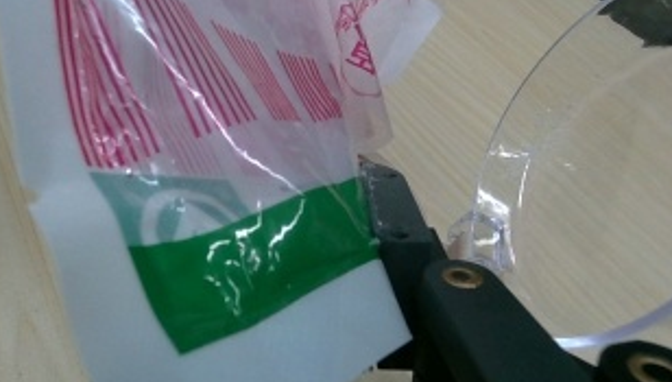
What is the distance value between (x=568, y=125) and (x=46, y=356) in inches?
8.15

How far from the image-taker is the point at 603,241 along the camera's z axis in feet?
0.924

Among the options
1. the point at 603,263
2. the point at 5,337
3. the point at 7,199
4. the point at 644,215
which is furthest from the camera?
the point at 644,215

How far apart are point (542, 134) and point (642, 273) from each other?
7.46 inches

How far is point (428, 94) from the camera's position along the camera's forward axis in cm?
33.1

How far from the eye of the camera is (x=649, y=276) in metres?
0.273

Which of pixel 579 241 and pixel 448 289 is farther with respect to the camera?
pixel 579 241

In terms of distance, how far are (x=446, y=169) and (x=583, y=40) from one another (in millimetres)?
174

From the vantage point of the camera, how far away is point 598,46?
0.119m

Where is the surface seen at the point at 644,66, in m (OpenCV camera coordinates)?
(0.077, -0.031, 0.120)

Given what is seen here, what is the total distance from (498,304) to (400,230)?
26mm

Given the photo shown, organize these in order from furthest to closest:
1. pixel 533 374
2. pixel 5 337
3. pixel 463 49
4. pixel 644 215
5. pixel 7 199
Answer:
1. pixel 463 49
2. pixel 644 215
3. pixel 7 199
4. pixel 5 337
5. pixel 533 374

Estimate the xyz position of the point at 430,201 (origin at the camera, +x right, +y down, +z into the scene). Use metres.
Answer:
(0.054, 0.006, 0.274)

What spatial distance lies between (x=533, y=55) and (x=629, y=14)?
0.987 ft

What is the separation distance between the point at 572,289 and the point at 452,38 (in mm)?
214

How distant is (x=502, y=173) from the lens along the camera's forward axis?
138 millimetres

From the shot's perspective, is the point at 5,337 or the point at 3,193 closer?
the point at 5,337

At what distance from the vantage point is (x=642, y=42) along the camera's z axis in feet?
0.373

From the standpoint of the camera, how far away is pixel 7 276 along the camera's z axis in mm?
203

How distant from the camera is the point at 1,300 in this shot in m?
0.197

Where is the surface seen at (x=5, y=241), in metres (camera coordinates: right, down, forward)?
(-0.152, 0.023, 0.211)

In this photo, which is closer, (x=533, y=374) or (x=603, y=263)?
(x=533, y=374)

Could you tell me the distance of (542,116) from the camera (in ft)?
0.436
